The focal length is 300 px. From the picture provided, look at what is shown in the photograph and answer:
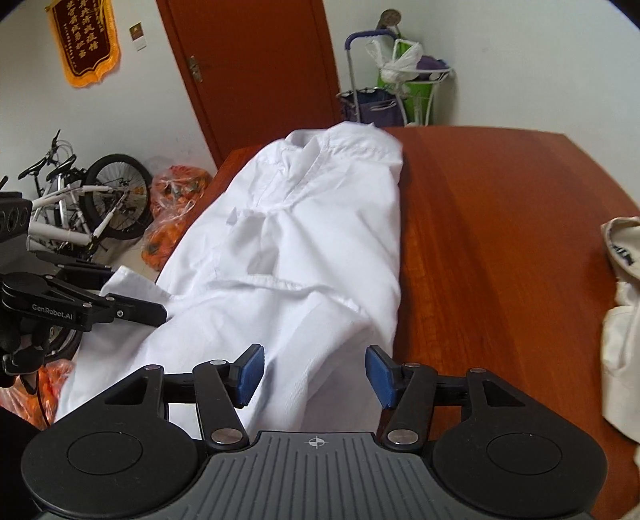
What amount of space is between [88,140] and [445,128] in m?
2.611

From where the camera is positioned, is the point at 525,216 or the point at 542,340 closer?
the point at 542,340

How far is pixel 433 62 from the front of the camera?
914 mm

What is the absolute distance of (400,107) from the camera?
1.215m

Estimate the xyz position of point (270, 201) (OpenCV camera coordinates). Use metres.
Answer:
(-0.047, -0.076, 0.284)

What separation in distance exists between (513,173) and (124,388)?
0.455 metres

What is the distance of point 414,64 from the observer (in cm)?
86.8

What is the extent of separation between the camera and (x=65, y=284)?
16.9 cm

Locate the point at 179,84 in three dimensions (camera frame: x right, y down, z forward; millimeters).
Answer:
(-915, -1278, 1500)

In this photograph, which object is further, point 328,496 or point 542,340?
point 542,340

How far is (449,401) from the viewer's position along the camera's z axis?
8.6 cm

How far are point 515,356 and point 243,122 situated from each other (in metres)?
1.997

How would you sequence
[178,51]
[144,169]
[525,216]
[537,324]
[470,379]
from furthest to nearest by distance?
[144,169] > [178,51] > [525,216] > [537,324] > [470,379]

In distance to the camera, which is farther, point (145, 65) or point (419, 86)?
point (145, 65)

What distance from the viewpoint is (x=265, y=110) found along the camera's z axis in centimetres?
166.4

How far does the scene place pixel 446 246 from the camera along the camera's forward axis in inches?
10.53

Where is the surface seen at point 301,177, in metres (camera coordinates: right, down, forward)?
(-0.017, -0.105, 0.298)

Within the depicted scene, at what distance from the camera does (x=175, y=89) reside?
152.4 cm

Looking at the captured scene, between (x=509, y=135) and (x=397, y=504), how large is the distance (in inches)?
22.63

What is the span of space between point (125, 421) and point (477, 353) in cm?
21.5

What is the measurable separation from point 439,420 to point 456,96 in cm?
127.2

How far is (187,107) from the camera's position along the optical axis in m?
1.637

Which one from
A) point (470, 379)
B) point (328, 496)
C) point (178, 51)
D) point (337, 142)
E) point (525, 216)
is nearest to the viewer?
point (328, 496)
